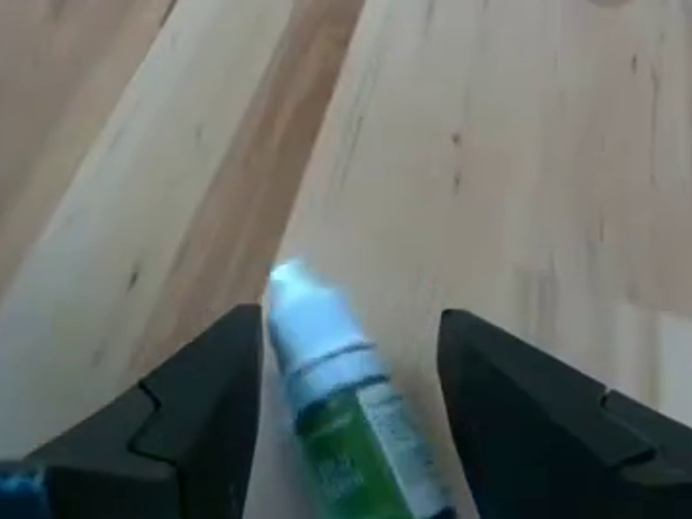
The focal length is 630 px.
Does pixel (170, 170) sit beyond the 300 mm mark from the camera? no
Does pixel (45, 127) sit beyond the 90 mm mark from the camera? yes
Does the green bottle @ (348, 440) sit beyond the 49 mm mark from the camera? yes
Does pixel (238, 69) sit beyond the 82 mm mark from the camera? yes
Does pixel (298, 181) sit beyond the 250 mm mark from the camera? no
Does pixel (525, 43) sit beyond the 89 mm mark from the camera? yes
